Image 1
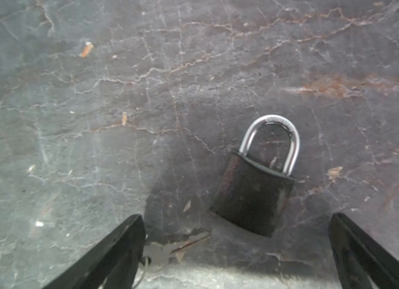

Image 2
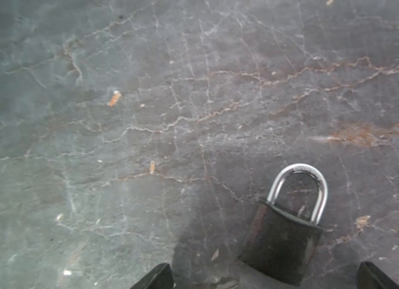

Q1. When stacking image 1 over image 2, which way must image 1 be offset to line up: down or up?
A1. Down

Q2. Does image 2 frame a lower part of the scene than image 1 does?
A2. No

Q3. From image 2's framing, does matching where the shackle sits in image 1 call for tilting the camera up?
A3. No

